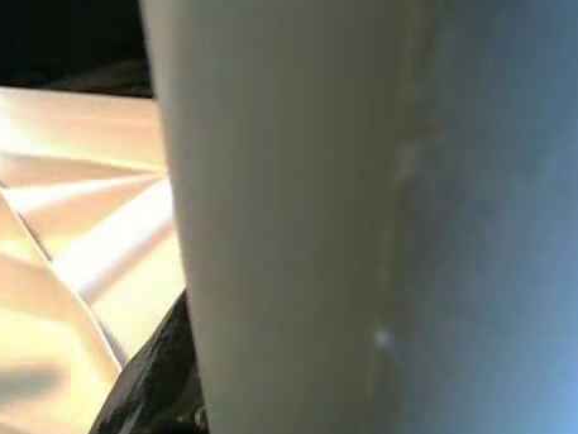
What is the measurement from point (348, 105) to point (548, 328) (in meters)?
0.029

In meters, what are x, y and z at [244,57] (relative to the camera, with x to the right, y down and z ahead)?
(-0.004, -0.015, 0.048)

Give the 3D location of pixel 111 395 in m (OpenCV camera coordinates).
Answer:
(-0.023, 0.024, 0.068)

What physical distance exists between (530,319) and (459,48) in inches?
1.05

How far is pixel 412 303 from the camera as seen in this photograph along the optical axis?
4.8cm

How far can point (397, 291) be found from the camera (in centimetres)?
4.8

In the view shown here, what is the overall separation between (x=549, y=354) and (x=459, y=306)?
12 millimetres

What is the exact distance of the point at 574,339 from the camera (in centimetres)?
5.0

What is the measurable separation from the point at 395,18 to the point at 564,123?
0.055 ft

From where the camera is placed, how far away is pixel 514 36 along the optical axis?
0.130ft

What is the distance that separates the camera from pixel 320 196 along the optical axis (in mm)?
48

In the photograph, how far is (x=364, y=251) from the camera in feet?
0.157

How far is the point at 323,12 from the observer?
0.044m

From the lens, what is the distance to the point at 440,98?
0.138ft

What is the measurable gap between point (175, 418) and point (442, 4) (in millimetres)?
53

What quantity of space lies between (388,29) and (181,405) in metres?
0.049

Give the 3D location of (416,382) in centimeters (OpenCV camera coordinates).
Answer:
(1.3, 1.7, 5.1)

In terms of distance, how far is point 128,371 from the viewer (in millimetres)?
70
